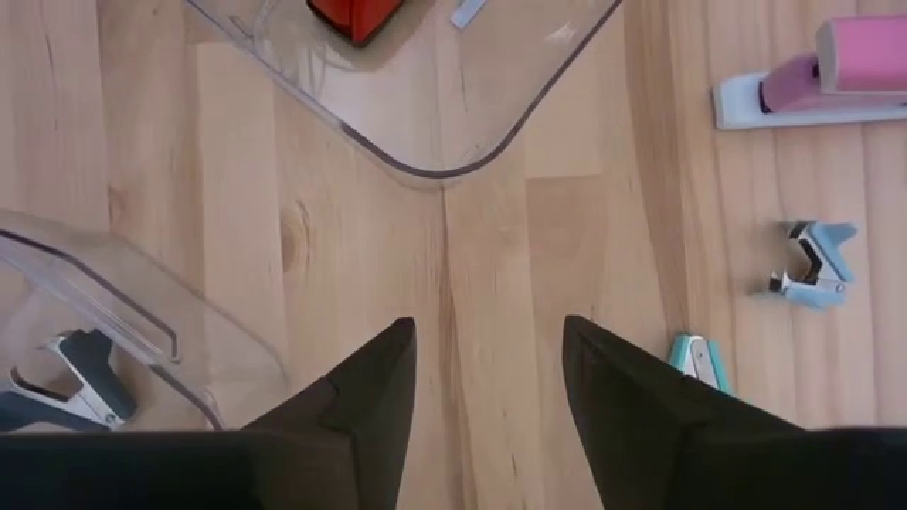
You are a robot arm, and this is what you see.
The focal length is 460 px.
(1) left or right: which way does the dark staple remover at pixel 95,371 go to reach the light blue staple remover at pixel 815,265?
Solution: Right
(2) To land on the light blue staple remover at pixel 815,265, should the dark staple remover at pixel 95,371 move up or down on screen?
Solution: Up
